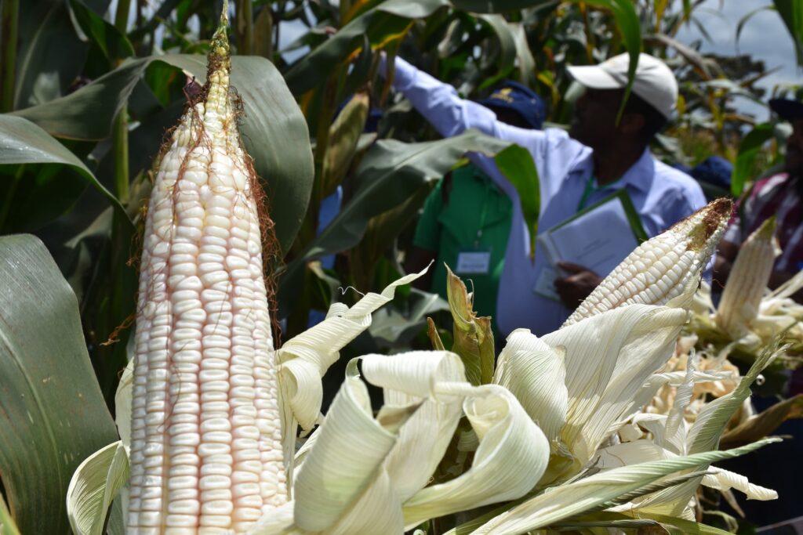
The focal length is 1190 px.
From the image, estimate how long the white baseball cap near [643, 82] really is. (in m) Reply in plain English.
The real-world length of the white baseball cap near [643, 82] comes to approximately 0.26 meters.

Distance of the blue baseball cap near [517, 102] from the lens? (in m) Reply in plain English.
The camera's distance to the blue baseball cap near [517, 102] comes out to 3.05 meters.

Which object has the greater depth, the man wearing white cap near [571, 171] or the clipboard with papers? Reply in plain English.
Between the clipboard with papers and the man wearing white cap near [571, 171], the one that lies farther from the camera is the man wearing white cap.

